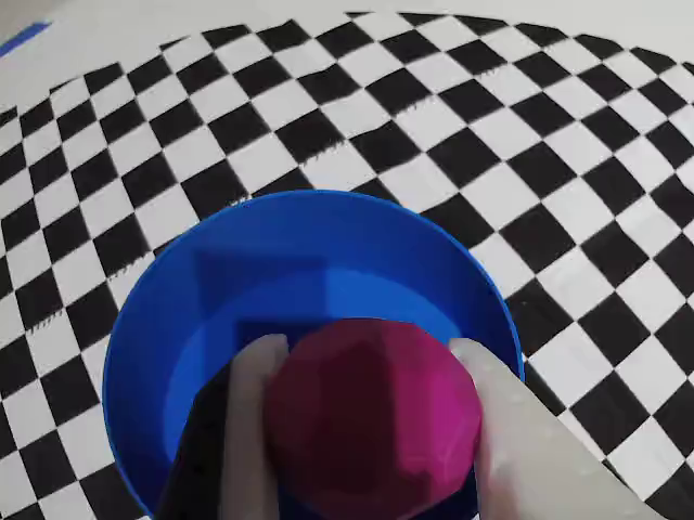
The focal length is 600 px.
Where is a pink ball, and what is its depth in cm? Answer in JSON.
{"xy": [374, 408], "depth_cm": 8.5}
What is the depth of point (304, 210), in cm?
16.8
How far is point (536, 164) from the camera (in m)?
0.214
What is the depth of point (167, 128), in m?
0.228
